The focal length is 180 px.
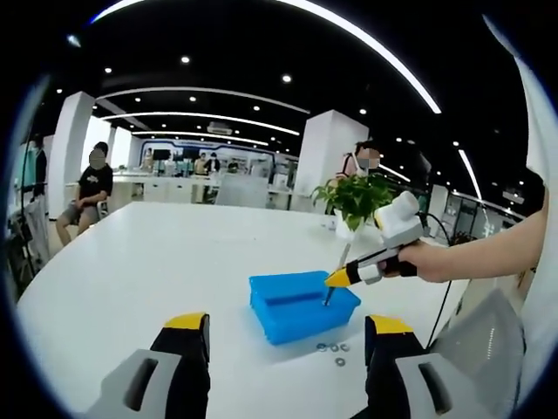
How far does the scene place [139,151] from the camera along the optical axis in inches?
161.67

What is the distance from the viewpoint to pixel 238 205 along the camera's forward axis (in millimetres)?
1734

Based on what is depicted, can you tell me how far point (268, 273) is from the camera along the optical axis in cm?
44.3

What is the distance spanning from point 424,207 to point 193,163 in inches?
204.02

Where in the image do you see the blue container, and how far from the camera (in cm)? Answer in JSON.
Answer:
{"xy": [301, 309], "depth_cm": 32.6}

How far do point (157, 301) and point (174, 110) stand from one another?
5.05 meters

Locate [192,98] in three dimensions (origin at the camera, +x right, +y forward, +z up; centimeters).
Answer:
(-210.2, 284.8, 279.3)

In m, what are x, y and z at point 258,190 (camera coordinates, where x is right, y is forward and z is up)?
(-0.306, 1.794, 0.363)

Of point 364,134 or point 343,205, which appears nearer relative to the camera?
point 343,205

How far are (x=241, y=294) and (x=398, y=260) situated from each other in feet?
0.96

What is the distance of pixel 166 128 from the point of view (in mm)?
4145

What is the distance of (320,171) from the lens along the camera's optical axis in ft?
9.75

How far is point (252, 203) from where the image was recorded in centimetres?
179.7

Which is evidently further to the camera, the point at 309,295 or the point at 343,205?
the point at 343,205

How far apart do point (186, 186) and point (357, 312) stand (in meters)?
2.58

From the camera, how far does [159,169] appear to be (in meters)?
3.88

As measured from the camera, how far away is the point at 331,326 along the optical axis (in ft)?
0.92

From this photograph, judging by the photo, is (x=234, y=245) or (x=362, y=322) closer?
(x=362, y=322)
